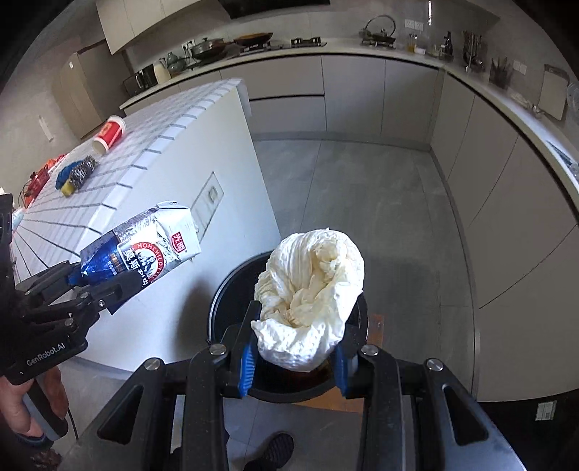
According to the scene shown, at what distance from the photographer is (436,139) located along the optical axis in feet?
4.120

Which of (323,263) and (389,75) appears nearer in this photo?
(323,263)

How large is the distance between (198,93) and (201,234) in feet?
1.198

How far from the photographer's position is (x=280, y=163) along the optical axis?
1567 millimetres

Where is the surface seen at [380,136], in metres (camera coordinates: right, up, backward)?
(0.703, 0.899, -1.505)

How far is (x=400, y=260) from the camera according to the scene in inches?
41.03

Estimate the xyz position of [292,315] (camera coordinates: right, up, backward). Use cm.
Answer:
(0.0, -3.2, -10.7)

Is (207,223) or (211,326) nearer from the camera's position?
(211,326)

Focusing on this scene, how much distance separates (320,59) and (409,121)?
0.798m

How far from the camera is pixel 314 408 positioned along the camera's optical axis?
74.5cm

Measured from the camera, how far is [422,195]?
124.7 cm

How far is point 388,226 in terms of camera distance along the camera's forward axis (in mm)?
1156

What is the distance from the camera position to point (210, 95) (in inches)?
15.36

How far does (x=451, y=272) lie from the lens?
3.128 feet

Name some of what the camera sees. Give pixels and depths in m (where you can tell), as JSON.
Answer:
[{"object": "red paper cup", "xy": [108, 133]}, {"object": "crumpled white paper wad", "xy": [311, 290], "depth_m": 0.111}, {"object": "bin", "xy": [224, 294], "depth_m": 0.348}, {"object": "steel scourer", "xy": [81, 172]}]

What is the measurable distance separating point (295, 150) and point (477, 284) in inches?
60.78

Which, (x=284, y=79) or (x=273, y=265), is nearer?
(x=273, y=265)
